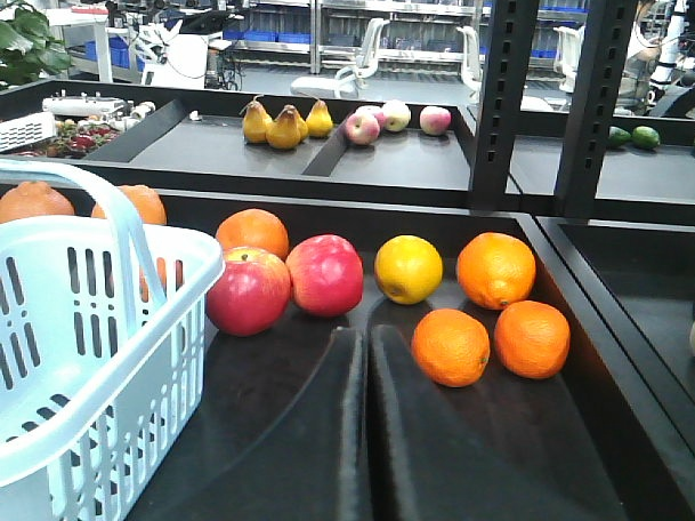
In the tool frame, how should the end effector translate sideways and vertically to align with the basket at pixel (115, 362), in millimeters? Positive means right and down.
[-131, 105]

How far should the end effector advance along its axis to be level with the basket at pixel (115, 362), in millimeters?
159

